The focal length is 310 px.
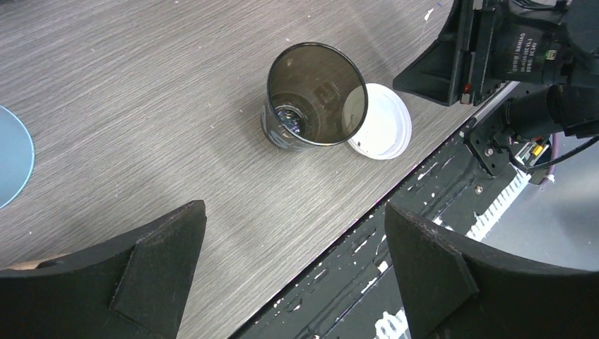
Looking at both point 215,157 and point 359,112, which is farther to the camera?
point 215,157

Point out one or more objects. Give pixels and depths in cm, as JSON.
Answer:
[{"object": "small black paper cup", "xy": [314, 95], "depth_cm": 31.3}, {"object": "round white plastic lid", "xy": [381, 126], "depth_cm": 36.7}]

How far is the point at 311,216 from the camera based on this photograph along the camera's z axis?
1.085 feet

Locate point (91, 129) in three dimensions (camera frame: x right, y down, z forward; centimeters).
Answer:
(-18.8, -3.8, 27.4)

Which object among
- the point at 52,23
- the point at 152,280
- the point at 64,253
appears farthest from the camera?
the point at 52,23

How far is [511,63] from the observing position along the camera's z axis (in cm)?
25.3

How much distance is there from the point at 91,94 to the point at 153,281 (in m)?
0.256

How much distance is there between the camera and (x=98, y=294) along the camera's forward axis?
0.228 ft

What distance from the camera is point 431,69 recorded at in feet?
1.017

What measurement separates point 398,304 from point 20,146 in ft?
1.295

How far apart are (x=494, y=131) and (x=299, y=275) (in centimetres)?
33.9

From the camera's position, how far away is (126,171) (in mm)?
279

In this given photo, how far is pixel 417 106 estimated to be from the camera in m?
0.400

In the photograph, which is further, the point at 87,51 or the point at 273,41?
the point at 273,41

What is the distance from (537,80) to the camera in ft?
0.824

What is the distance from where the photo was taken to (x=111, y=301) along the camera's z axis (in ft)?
0.244

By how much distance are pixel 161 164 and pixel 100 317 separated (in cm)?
23.8

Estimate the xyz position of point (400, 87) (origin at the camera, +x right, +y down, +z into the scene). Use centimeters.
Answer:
(11.5, -9.5, 34.7)
